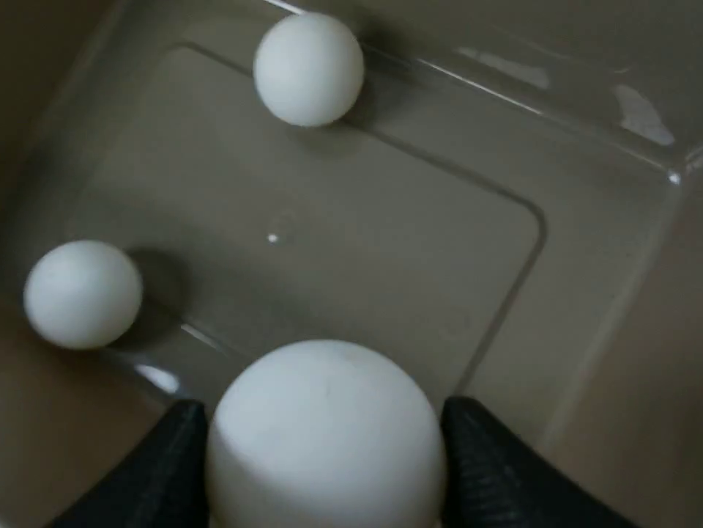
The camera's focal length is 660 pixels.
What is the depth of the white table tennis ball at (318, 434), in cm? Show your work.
Actual span ≈ 3.6 cm
Edge pixels: (209, 434), (441, 434)
Span in the image = 441 − 209 = 232 px
Distance = focal length × actual span / span in the image = 660 × 3.6 / 232 = 10.2 cm
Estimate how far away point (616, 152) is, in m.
0.22
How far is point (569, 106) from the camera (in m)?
0.23
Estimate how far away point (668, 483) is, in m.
0.16
